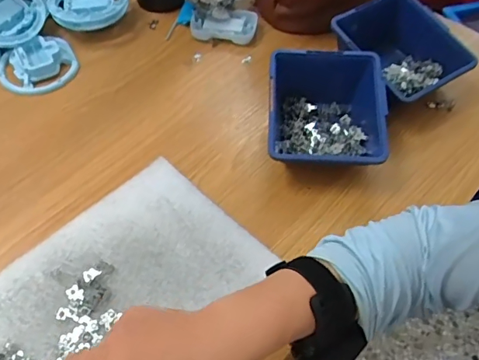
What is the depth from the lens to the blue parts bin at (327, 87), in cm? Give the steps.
Opposite edges: (269, 107), (387, 107)
Real span across the line of sight ≈ 13.2 cm
Span in the image = 387 − 269 = 118 px
Focal length ≈ 450 px
Depth = focal length × real span ÷ span in the image = 450 × 13.2 ÷ 118 = 50.3 cm
